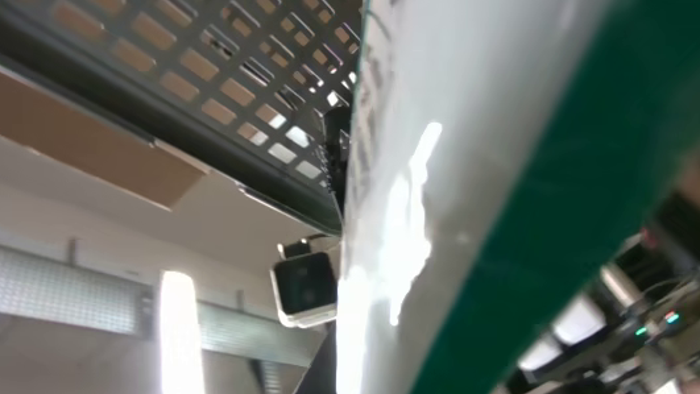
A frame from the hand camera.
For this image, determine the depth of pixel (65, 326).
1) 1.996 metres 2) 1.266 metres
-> 1) 1.996 metres
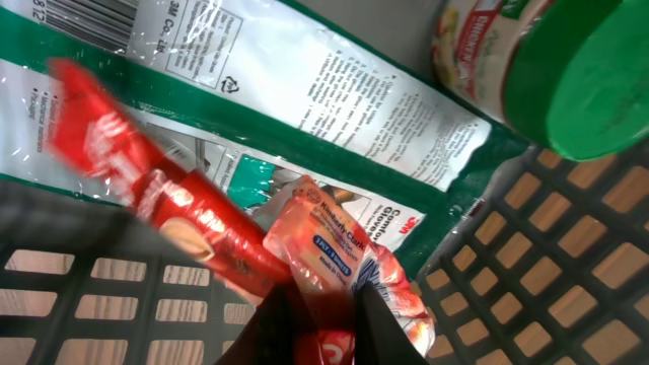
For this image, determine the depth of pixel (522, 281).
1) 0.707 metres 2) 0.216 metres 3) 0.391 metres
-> 2) 0.216 metres
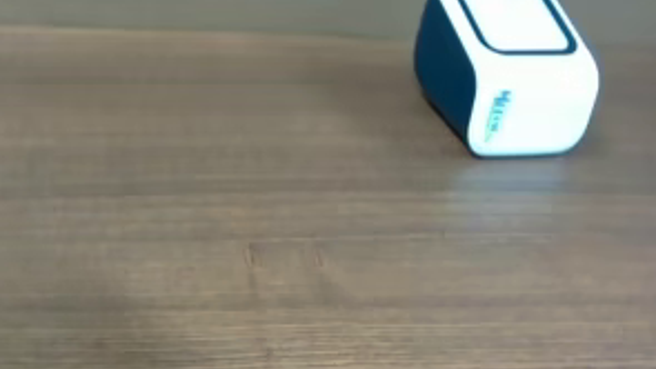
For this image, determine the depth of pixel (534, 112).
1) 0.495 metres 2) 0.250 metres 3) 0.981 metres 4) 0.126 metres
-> 1) 0.495 metres
